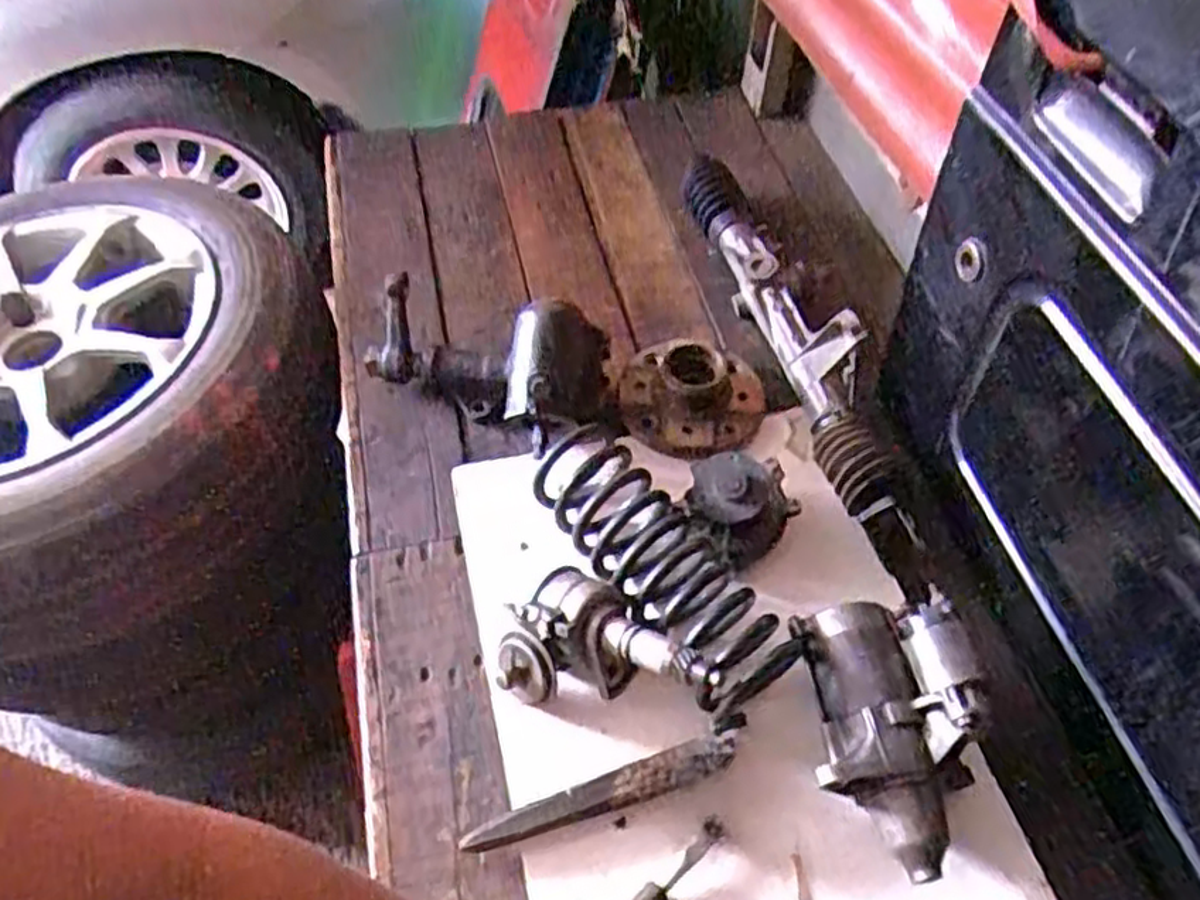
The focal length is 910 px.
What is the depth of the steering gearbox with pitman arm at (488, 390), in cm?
86.9
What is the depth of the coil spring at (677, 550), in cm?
75.1
